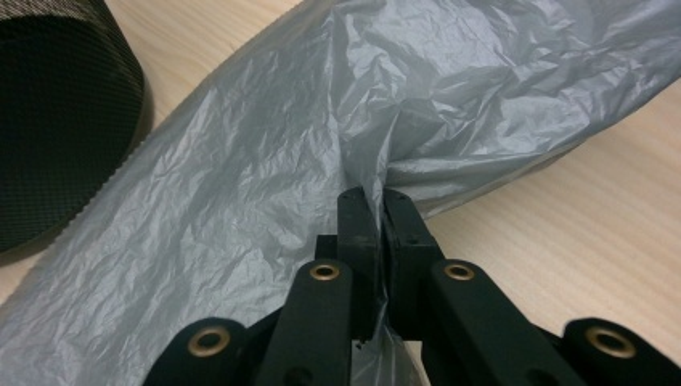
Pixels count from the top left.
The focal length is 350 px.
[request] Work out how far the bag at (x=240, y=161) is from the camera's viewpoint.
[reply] 0.157 m
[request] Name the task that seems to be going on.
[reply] Picking up or moving a plastic bag
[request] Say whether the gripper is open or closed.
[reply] Closed, pinching thin plastic
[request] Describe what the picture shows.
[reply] A black gripper pinches a crumpled, translucent grey plastic bag on a light wood-grain surface, with a black mesh container at the upper left.
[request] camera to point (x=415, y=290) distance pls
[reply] 0.079 m
